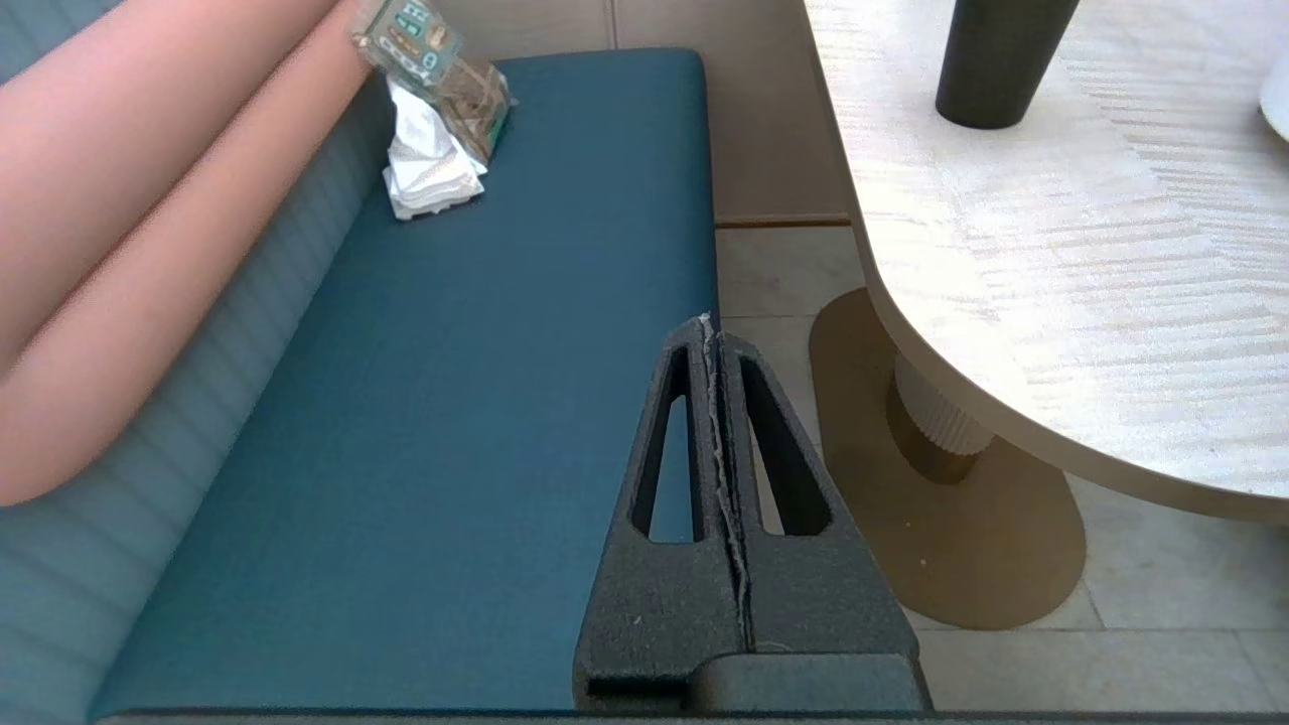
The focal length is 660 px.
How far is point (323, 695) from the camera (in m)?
0.538
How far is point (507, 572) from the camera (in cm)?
58.6
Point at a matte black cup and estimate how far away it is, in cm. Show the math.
Location: (1004, 33)
Edge pixels: (947, 47), (1045, 68)
Span in pixels = sqrt((1045 - 947)^2 + (68 - 47)^2) = 100 px
Physical span: about 6.5 cm
Distance from the camera = focal length * physical span / span in pixels = 660 * 6.5 / 100 = 42.9 cm
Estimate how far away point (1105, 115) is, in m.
0.459
